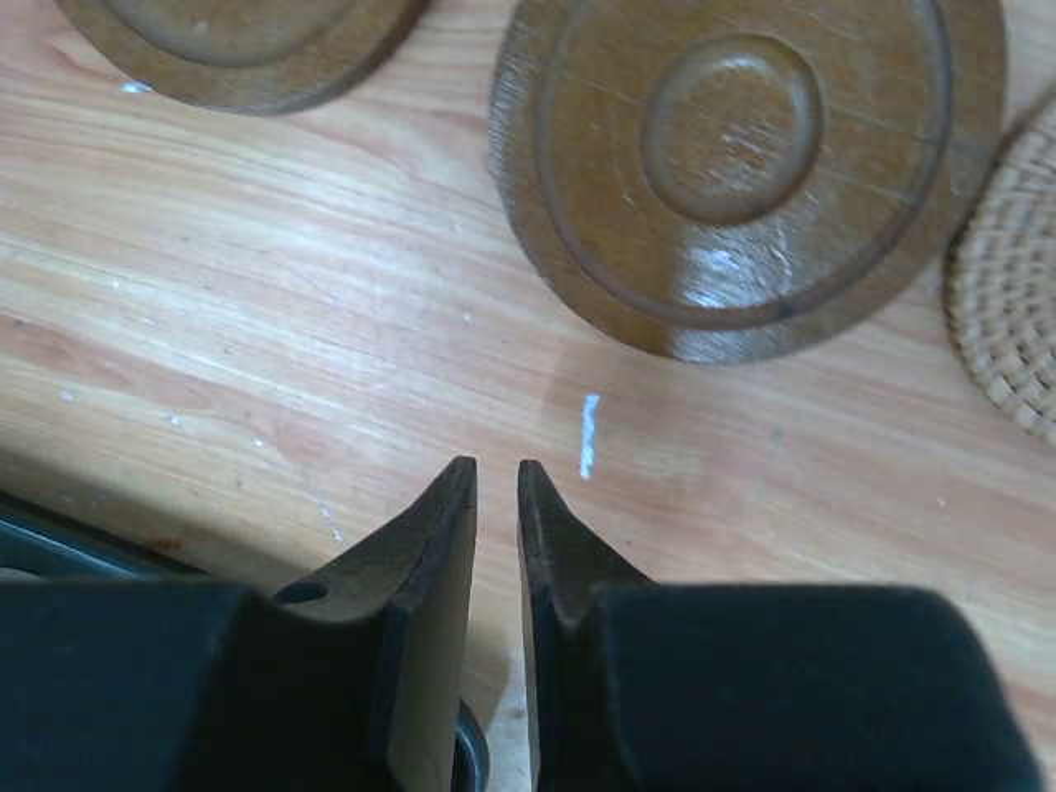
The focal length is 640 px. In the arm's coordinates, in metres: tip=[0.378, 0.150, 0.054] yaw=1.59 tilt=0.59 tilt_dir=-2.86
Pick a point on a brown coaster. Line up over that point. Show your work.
Brown coaster: pixel (731, 174)
Spot straight below the gripper: (522, 421)
Offset right in the image ≈ 0.050 m
Offset up in the image ≈ 0.067 m
Image right, in the arm's axes = (cos(yaw), sin(yaw)) = (cos(1.59), sin(1.59)) = (-0.019, 1.000)
Image up, in the arm's axes = (-sin(yaw), cos(yaw)) = (-1.000, -0.019)
Move = offset right · image right + offset up · image up = 0.050 · (-0.019, 1.000) + 0.067 · (-1.000, -0.019) = (-0.068, 0.049) m
Target = tip + move = (0.378, 0.150) + (-0.068, 0.049) = (0.310, 0.199) m
Distance to move = √((-0.068)² + 0.049²) = 0.084 m
Lined up to begin with (within 0.02 m)? 0.084 ≥ 0.02, so no
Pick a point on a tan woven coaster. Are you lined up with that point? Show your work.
Tan woven coaster: pixel (1002, 276)
Spot straight below the gripper: (522, 421)
Offset right in the image ≈ 0.113 m
Offset up in the image ≈ 0.046 m
Image right, in the arm's axes = (cos(yaw), sin(yaw)) = (cos(1.59), sin(1.59)) = (-0.019, 1.000)
Image up, in the arm's axes = (-sin(yaw), cos(yaw)) = (-1.000, -0.019)
Move = offset right · image right + offset up · image up = 0.113 · (-0.019, 1.000) + 0.046 · (-1.000, -0.019) = (-0.048, 0.112) m
Target = tip + move = (0.378, 0.150) + (-0.048, 0.112) = (0.330, 0.262) m
Distance to move = √((-0.048)² + 0.112²) = 0.122 m
Lined up (within 0.02 m)? 0.122 ≥ 0.02, so no
